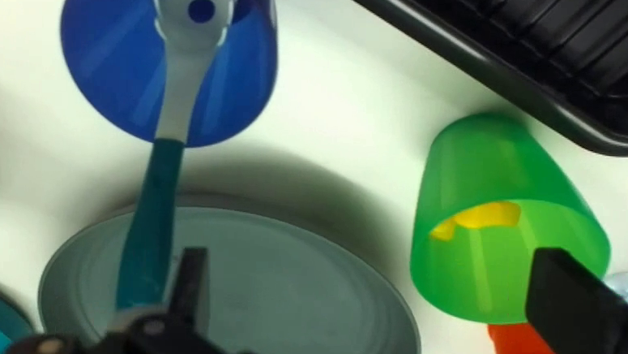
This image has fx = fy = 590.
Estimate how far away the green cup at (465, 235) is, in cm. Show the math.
Physical size ≈ 7.3 cm
Edges: (411, 268), (565, 177)
Size in pixels = √((565 − 411)² + (268 − 177)²) = 179 px
Depth = focal length × physical size ÷ size in pixels = 590 × 7.3 ÷ 179 = 24.1 cm
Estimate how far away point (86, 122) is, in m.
0.331
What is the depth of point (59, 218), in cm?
38.7
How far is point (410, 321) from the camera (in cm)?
34.8
